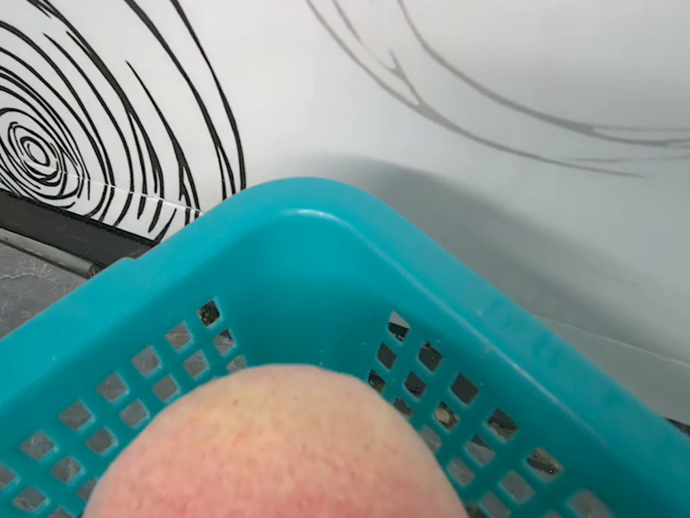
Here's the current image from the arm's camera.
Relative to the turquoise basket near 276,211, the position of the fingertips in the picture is lower.
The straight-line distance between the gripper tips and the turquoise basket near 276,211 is 6 centimetres.
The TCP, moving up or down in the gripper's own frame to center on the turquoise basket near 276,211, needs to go 3 centimetres up.
